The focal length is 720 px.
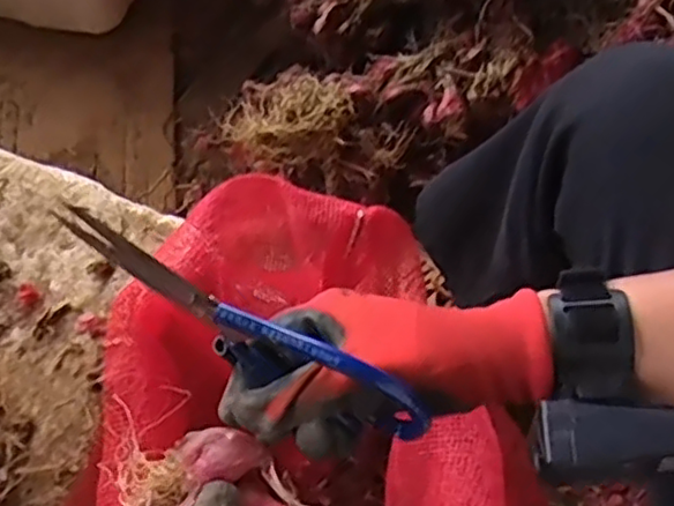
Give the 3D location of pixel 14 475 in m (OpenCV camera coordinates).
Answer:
(-0.222, 0.153, 0.497)

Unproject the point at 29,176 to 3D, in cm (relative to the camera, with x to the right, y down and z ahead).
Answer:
(-25.5, -6.4, 59.7)

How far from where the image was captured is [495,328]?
13.34 inches

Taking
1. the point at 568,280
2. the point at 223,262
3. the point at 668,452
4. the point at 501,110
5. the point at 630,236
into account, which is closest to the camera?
the point at 668,452

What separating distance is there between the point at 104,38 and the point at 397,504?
821 millimetres

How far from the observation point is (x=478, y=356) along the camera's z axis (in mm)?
336

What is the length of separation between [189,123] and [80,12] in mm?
216

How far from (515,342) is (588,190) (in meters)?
0.128

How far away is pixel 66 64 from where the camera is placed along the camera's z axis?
3.431 feet

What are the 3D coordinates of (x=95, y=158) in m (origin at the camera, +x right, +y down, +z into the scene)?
(-0.328, -0.128, 0.978)

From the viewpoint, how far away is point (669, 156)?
1.292 feet

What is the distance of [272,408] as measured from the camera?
0.340 meters

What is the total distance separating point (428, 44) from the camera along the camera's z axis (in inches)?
38.75

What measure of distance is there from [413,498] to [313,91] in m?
0.478

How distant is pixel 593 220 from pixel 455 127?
0.525 m

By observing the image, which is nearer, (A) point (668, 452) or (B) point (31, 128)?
(A) point (668, 452)

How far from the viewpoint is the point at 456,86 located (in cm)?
94.4

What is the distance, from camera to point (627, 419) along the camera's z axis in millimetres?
324

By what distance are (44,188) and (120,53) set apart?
0.520 metres

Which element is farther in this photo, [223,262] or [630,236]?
[223,262]

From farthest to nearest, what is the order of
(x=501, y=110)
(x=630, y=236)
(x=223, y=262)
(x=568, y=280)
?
1. (x=501, y=110)
2. (x=223, y=262)
3. (x=630, y=236)
4. (x=568, y=280)

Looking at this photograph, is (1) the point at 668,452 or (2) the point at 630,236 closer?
(1) the point at 668,452

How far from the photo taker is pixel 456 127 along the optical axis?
3.035ft
